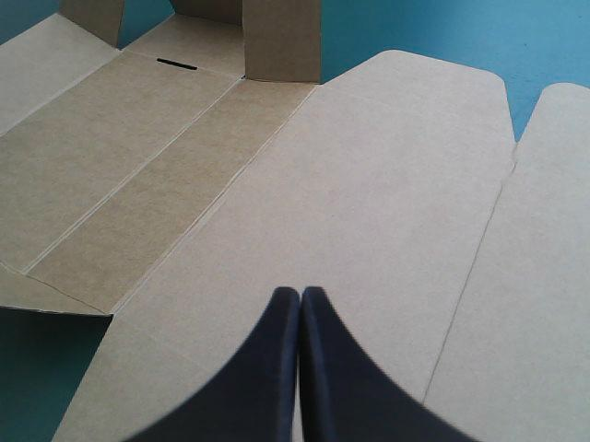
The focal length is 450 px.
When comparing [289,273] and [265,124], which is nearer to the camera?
[289,273]

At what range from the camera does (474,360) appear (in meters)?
0.256

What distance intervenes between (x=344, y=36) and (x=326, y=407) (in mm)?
512

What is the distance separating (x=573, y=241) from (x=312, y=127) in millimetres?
222

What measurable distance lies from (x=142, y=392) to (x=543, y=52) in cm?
47.2

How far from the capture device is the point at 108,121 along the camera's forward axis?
45.0 cm

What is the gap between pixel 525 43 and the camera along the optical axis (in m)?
0.479

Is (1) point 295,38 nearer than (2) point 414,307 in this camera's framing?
No

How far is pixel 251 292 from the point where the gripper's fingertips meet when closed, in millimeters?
181

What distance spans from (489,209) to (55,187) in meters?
0.347

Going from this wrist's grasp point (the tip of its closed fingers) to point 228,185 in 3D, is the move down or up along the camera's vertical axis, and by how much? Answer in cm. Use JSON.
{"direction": "up", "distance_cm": 4.4}

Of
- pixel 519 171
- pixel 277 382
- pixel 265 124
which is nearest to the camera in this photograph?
pixel 277 382

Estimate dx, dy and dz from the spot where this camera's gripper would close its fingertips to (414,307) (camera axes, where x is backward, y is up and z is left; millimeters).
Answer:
(-159, -34, -73)

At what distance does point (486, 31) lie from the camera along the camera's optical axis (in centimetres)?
50.3

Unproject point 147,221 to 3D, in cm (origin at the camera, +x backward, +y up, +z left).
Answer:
(-35.1, -1.7, 11.2)

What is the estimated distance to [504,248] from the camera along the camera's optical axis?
1.003 ft

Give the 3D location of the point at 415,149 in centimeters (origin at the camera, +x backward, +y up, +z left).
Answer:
(-38.1, 4.2, -10.1)

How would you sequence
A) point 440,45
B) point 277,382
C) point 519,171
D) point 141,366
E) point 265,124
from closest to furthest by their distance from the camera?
1. point 277,382
2. point 141,366
3. point 519,171
4. point 265,124
5. point 440,45

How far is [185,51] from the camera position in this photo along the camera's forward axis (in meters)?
0.537

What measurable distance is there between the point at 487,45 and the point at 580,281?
0.961 ft

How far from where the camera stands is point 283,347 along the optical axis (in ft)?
0.287

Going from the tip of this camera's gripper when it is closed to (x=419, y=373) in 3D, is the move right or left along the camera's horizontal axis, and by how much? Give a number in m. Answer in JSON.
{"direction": "right", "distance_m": 0.068}

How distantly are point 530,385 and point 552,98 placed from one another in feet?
0.894

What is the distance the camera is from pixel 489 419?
23.5 centimetres

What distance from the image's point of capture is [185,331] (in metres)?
0.284

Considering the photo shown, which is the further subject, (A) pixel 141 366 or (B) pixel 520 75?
(B) pixel 520 75

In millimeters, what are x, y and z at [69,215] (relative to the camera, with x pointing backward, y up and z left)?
(-363, -13, 177)
